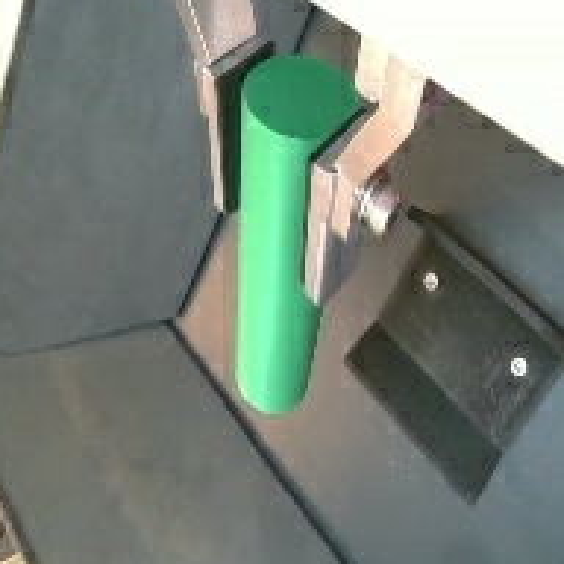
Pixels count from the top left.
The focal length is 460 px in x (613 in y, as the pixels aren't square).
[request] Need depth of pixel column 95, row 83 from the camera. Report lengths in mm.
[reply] about 401 mm
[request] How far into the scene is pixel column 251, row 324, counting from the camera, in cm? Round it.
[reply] about 16 cm
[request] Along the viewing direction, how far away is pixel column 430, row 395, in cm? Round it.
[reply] about 35 cm
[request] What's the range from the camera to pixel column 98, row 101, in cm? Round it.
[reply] about 41 cm
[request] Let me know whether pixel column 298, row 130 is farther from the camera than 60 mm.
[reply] yes
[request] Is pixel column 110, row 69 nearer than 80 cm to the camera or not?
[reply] yes
